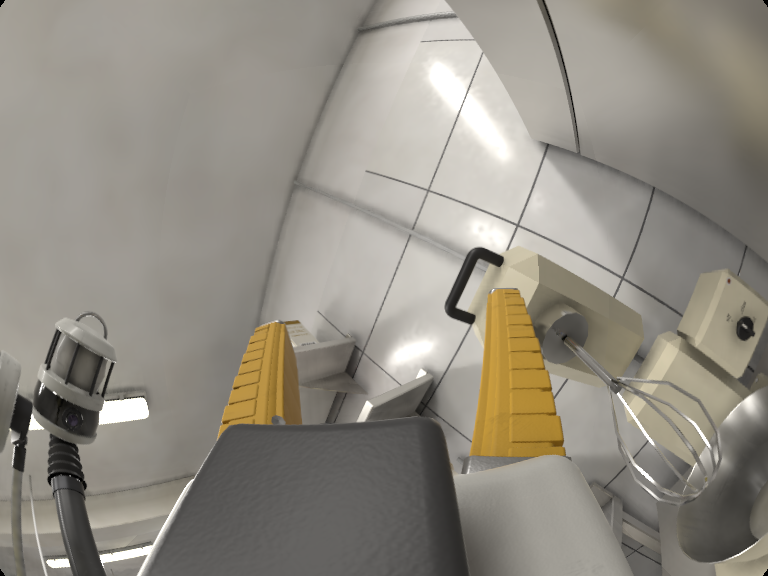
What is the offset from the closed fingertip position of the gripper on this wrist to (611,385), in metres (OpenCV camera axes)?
(0.240, 0.081, 0.058)

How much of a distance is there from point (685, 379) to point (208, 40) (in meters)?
1.660

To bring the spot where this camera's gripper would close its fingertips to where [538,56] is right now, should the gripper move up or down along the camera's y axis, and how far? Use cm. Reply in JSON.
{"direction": "up", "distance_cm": 36.1}

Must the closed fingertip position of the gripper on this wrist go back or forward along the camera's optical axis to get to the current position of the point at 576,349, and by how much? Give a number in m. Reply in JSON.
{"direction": "forward", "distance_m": 0.133}

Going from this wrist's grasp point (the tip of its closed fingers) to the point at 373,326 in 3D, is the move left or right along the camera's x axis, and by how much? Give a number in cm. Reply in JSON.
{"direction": "left", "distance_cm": 3.8}

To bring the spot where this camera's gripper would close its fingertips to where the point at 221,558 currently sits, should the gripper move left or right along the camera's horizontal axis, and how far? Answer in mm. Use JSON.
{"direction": "left", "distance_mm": 17}

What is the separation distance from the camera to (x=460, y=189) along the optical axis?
2.518 feet

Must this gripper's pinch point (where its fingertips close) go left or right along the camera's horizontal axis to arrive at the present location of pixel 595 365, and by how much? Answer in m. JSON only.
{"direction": "right", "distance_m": 0.242}

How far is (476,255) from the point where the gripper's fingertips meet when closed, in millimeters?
268

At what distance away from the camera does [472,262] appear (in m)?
0.395

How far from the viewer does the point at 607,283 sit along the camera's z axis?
524 mm

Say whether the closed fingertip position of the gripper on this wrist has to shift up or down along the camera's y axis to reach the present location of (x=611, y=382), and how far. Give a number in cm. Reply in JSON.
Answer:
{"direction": "down", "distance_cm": 7.8}

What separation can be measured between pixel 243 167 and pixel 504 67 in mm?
1101

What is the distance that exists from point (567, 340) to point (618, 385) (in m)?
0.118

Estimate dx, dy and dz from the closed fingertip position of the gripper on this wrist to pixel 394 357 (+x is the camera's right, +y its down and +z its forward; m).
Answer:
(0.032, 0.205, 0.753)

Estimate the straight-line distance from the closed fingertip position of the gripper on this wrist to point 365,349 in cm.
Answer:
86.1

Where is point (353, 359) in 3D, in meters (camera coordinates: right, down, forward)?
(-0.114, 0.266, 1.042)

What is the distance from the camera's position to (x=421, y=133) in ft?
2.770

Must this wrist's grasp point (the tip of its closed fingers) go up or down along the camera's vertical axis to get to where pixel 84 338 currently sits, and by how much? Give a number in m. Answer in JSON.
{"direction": "down", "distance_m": 0.056}

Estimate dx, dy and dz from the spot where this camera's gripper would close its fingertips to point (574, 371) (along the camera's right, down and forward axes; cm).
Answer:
(32.1, 11.9, 23.0)
